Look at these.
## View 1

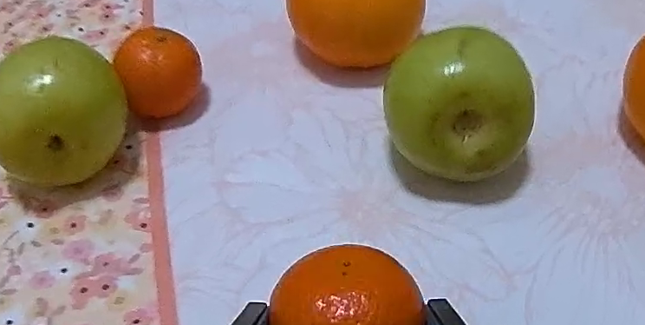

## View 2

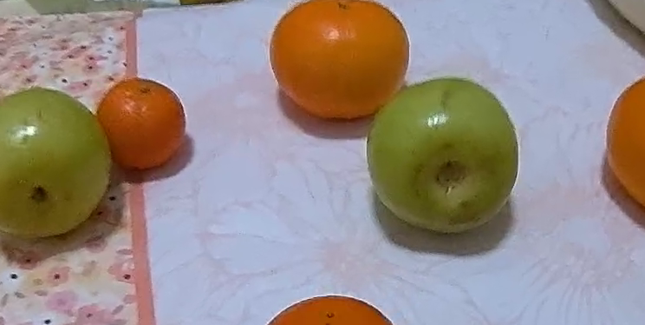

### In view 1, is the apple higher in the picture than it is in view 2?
yes

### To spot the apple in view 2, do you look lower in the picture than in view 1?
yes

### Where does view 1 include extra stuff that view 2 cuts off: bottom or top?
bottom

